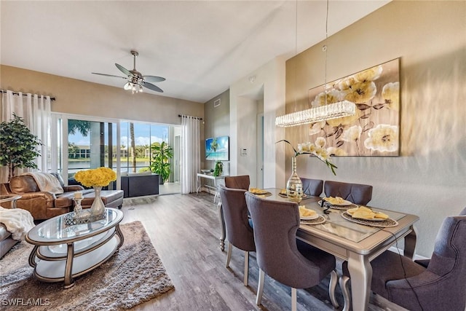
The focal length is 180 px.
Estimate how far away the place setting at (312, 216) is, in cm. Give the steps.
Edge pixels: (299, 218), (326, 218)
Real size: about 21.1 cm
Apparent size = 326 - 299 = 27 px
Depth = focal length * real size / apparent size = 180 * 21.1 / 27 = 140.7 cm
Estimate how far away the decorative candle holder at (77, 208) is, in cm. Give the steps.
Edge pixels: (77, 199), (77, 217)
Real size: about 21.3 cm
Apparent size = 217 - 199 = 18 px
Depth = focal length * real size / apparent size = 180 * 21.3 / 18 = 213.0 cm
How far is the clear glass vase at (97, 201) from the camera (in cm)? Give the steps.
Edge pixels: (97, 185), (97, 216)
Real size: about 37.4 cm
Apparent size = 216 - 185 = 31 px
Depth = focal length * real size / apparent size = 180 * 37.4 / 31 = 217.2 cm
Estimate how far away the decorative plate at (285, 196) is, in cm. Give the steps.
Edge pixels: (278, 195), (307, 196)
Real size: about 36.6 cm
Apparent size = sqrt((307 - 278)^2 + (196 - 195)^2) = 29 px
Depth = focal length * real size / apparent size = 180 * 36.6 / 29 = 227.2 cm
